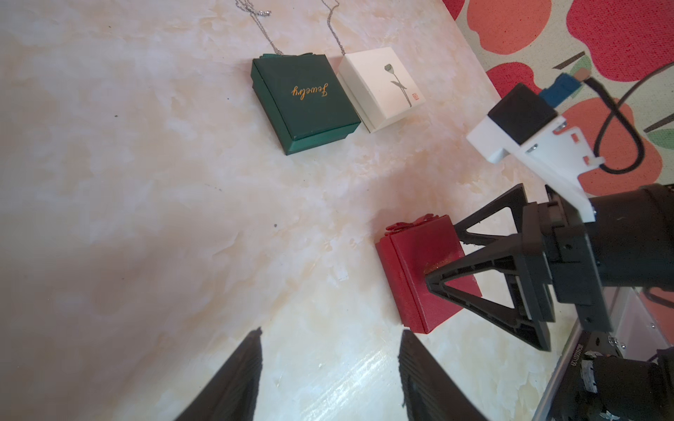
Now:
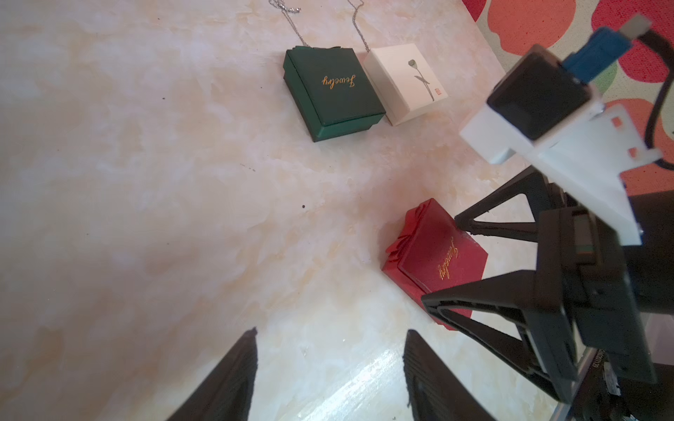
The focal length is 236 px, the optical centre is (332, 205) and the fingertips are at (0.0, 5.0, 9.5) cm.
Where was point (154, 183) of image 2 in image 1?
[106, 212]
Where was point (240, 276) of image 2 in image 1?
[207, 306]
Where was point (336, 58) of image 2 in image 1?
[307, 66]
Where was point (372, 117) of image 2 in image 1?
[346, 127]
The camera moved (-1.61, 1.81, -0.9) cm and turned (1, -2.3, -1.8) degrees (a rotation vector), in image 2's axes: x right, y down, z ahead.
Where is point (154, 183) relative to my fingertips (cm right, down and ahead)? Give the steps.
In image 1: (106, 212)
Lens distortion: small
With the camera's turn undone = (106, 212) rotated by (-1, 2.3, 1.8) degrees = (123, 209)
Disparity in x = 123 − 154 = -31 px
Pixels from centre = 123 − 332 = -209 px
Depth = (focal length × move right − pixels from centre × move ahead) / disparity = (236 × (-1.61) − (-209) × (-0.9)) / (-31) = (-379.96 − 188.1) / (-31) = -568.06 / (-31) = 18.3 cm
Right of the camera = (x − centre x) × depth / focal length = (154 − 332) × 18.3 / 236 = -13.8 cm
Down from the camera = (y − centre y) × depth / focal length = (183 − 205) × 18.3 / 236 = -1.7 cm
From the fingertips = (right, down, depth) − fingertips = (-13.8, -1.7, 18.3) − (0.0, 5.0, 9.5) = (-13.8, -6.7, 8.8) cm
Is that point where the fingertips would close? no
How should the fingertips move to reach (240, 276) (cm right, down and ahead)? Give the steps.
In image 1: (207, 306)
Lens distortion: small, but non-square pixels can throw off triangulation
Depth by eye ≈ 18.3 cm
Right of the camera ≈ -7.2 cm
Down from the camera ≈ 5.2 cm
From the fingertips = (right, down, depth) − fingertips = (-7.2, 5.2, 18.3) − (0.0, 5.0, 9.5) = (-7.2, 0.2, 8.8) cm
Is that point where the fingertips would close? no
